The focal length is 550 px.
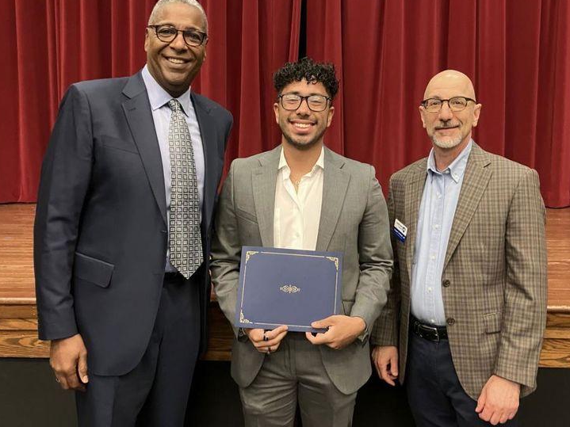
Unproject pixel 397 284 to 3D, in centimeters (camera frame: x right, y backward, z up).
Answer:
(33, -158, -20)

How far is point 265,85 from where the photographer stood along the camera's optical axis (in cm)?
363

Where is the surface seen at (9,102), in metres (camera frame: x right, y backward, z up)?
(-1.85, -3.73, 0.75)

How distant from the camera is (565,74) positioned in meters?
3.45

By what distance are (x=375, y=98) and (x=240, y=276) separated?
256 centimetres

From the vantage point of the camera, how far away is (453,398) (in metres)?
1.42

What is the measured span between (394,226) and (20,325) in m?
1.25

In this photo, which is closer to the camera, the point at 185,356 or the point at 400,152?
the point at 185,356

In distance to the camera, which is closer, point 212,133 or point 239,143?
point 212,133

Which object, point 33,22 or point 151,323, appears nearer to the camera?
point 151,323

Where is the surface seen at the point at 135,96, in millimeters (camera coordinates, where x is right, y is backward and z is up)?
(-361, -1329, 283)

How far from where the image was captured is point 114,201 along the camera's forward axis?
50.8 inches

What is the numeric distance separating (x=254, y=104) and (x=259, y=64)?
0.88 feet

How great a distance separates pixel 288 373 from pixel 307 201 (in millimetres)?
436

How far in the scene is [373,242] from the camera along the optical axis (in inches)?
56.0

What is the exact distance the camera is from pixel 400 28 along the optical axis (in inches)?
136

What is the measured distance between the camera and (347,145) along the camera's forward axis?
12.0ft

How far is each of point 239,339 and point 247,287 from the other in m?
0.18

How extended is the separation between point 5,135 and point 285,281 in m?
3.15

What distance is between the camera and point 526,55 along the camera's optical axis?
3.49 m

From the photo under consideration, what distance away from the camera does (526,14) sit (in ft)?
11.3
